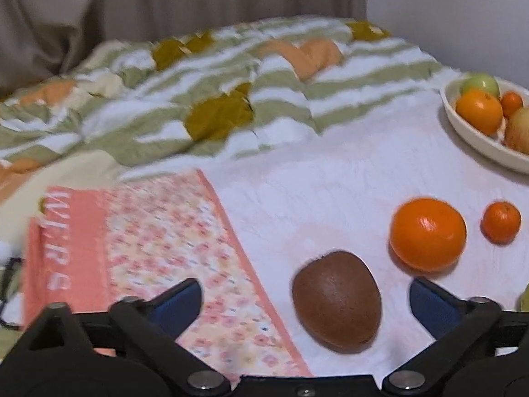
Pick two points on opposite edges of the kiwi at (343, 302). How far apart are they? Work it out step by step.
True size ~ 5.3 cm
Edge pixels: (300, 323), (377, 286)
Size in the image = sqrt((377 - 300)**2 + (323 - 286)**2) = 85 px
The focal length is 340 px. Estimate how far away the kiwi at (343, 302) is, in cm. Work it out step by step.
Distance = focal length * true size / size in the image = 340 * 5.3 / 85 = 21.2 cm
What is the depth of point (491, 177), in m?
0.326
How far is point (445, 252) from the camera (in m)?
0.224
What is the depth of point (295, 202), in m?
0.295
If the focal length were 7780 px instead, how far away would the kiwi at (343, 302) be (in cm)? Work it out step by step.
Distance = focal length * true size / size in the image = 7780 * 5.3 / 85 = 485.1 cm
